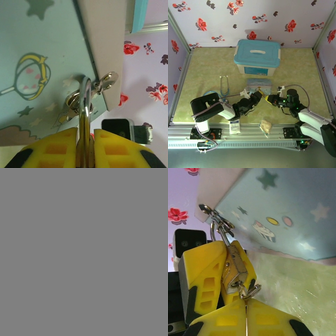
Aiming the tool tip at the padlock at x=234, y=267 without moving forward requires 8mm to the left and 23mm up.
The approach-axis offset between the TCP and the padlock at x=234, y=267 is 11mm.
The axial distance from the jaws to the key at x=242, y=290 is 17mm.
